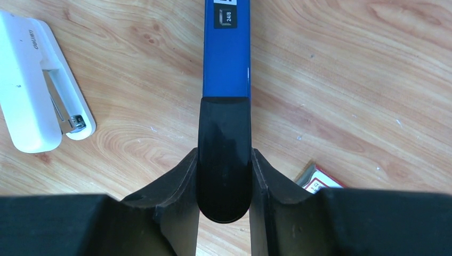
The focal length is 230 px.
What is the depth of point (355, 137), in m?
0.182
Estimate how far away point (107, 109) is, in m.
0.206
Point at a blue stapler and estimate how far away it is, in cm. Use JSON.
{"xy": [226, 53], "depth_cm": 12.7}
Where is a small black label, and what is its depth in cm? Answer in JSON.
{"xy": [225, 17], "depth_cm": 12.8}
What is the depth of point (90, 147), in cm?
22.0
